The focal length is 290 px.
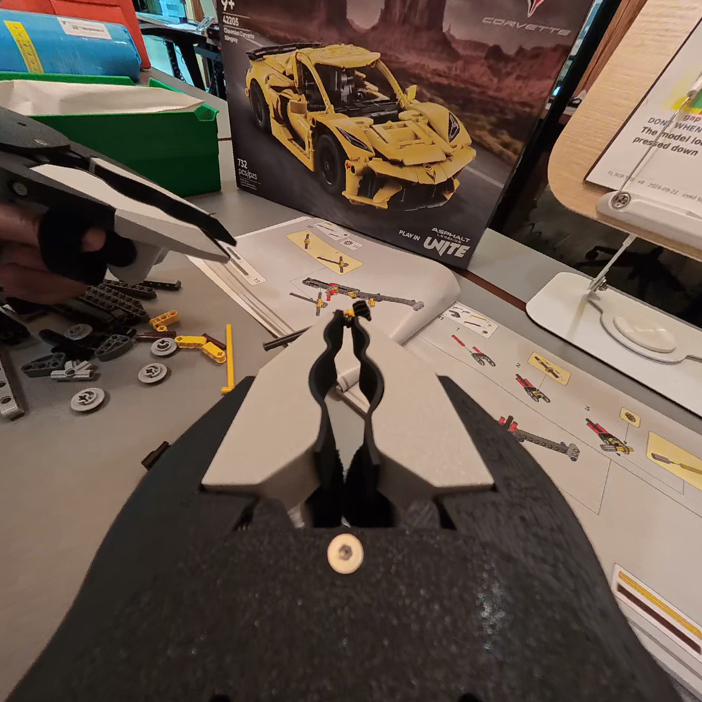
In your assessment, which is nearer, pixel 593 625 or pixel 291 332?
pixel 593 625

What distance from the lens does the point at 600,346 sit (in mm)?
319

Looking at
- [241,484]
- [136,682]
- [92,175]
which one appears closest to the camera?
[136,682]

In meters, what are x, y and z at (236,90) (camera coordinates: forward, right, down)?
(0.385, -0.150, -0.341)

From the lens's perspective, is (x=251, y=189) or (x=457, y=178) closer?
(x=457, y=178)

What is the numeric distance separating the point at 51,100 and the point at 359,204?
1.102 ft

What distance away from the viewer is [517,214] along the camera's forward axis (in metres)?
1.956

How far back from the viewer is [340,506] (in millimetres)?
176

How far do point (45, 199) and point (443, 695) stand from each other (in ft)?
0.789

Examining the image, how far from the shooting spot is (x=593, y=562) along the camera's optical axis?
0.170 feet

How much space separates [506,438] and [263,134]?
1.593 feet

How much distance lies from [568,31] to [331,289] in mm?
289

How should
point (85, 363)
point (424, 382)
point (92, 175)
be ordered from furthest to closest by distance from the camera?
point (85, 363) → point (92, 175) → point (424, 382)

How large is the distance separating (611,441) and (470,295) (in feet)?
0.644

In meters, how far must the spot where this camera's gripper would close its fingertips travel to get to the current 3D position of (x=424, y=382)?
0.069

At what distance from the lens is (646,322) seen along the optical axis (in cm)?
34.8

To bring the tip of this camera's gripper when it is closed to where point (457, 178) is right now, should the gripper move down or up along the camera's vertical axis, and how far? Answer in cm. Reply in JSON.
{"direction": "up", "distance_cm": 18.0}

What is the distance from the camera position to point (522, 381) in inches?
10.56

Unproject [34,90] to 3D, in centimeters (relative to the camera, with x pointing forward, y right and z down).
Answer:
(29.0, -31.2, -25.6)

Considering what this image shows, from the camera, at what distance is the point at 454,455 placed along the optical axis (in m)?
0.070

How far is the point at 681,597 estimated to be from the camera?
17.0cm

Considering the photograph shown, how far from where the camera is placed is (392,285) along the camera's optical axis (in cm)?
31.8

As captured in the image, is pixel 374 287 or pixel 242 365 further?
pixel 374 287

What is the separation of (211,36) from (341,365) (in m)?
3.420

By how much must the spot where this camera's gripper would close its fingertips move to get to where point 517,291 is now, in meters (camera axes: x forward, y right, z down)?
(0.228, 0.216, -0.062)

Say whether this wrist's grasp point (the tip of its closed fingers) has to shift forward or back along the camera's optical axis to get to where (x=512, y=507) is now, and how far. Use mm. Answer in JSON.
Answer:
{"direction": "back", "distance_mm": 92}

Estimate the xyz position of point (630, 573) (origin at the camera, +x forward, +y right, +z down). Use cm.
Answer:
(17.5, 16.6, 13.2)
